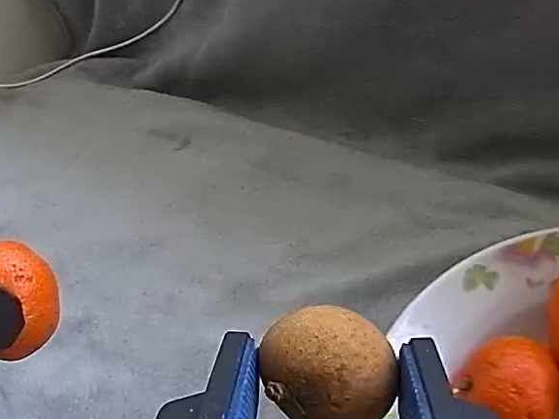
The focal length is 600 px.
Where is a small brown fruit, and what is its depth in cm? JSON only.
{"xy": [330, 370], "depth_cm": 11.2}
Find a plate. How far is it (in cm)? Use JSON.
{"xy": [499, 286], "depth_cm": 22.6}
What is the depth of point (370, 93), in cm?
34.7
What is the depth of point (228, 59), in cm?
38.2
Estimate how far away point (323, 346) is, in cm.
11.4
